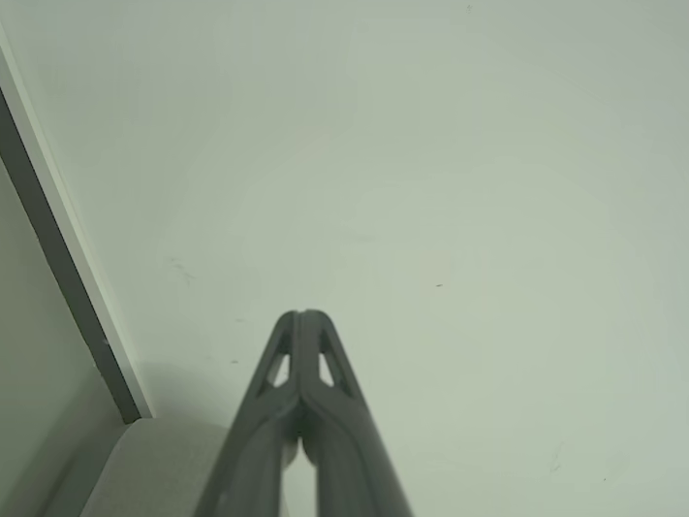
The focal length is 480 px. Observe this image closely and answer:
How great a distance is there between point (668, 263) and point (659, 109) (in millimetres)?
213

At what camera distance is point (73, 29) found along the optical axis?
0.539m

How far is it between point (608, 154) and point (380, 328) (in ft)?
1.215

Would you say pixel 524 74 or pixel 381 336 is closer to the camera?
pixel 524 74

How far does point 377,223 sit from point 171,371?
424 mm

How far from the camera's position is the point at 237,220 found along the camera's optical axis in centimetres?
64.7

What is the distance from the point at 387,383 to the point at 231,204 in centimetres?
38.5

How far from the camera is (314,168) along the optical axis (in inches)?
24.34

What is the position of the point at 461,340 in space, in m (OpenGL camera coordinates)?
(0.181, -0.129, -0.740)

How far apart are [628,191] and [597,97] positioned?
5.18 inches

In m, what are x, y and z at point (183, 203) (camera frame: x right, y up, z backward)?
(-0.217, 0.075, -0.634)

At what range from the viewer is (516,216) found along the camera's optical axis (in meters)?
0.653

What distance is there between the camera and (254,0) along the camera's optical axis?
53.6 centimetres

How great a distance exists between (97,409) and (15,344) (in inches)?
9.06

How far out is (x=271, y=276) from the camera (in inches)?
27.01

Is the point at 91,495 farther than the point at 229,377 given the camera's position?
No

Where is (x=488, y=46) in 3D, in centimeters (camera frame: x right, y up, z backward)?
(15.9, 23.5, -56.4)

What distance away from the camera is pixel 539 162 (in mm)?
623

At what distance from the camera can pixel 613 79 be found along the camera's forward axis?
0.582m

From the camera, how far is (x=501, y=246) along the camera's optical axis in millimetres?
672

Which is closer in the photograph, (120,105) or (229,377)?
(120,105)
